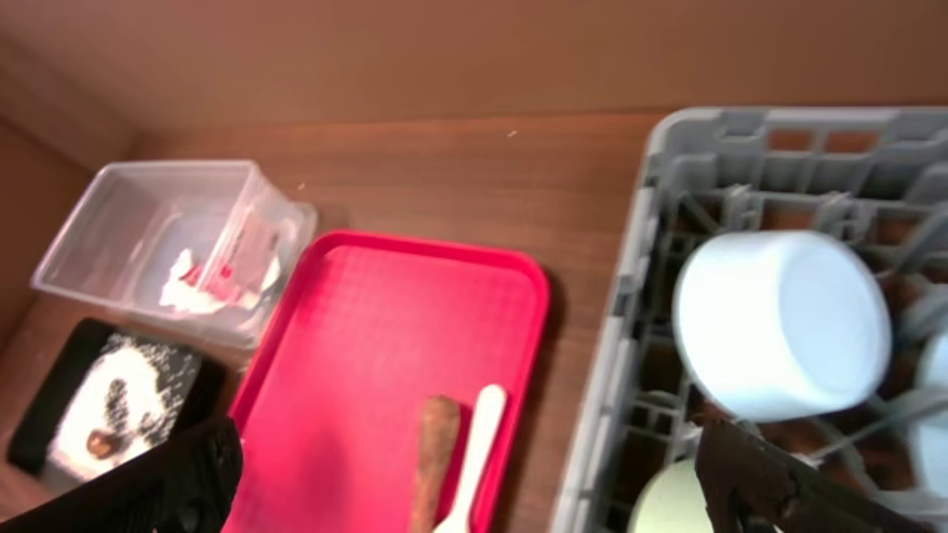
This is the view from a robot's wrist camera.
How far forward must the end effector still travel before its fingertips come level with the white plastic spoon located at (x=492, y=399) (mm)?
246 mm more.

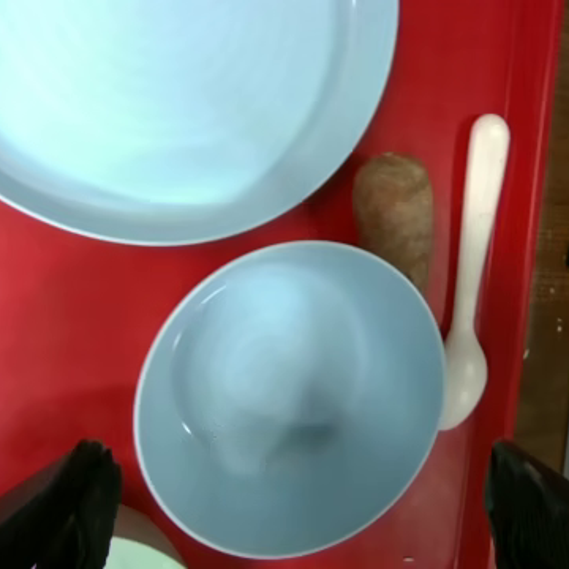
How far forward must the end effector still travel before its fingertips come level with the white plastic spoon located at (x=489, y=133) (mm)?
178 mm more.

